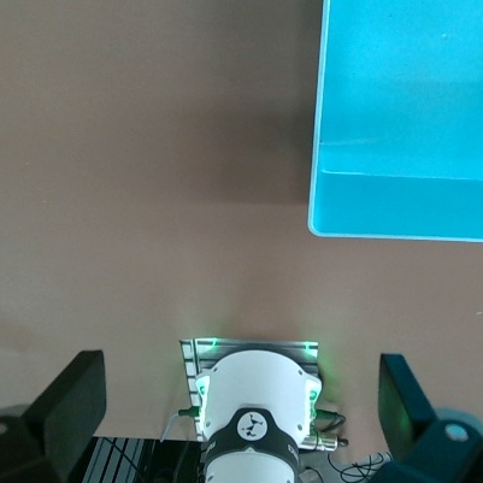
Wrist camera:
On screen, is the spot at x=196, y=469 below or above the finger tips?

below

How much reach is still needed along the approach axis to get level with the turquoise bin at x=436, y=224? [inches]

10.7 inches

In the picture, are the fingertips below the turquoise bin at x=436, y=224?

yes

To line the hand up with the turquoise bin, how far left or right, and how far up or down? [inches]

right 6.4 inches / up 0.0 inches

